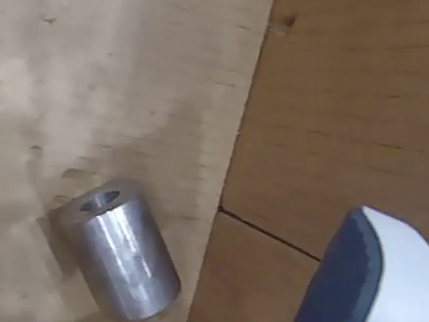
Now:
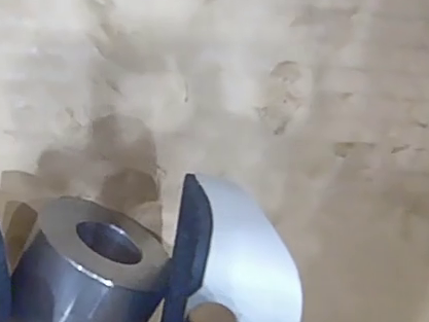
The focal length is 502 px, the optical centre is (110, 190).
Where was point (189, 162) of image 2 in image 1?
out of view
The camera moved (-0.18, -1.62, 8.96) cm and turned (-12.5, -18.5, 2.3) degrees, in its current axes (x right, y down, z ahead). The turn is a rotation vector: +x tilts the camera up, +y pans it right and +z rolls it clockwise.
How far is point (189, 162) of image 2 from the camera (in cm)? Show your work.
Same point in image 1: out of view, so can't triangulate
Estimated depth ≈ 15.2 cm
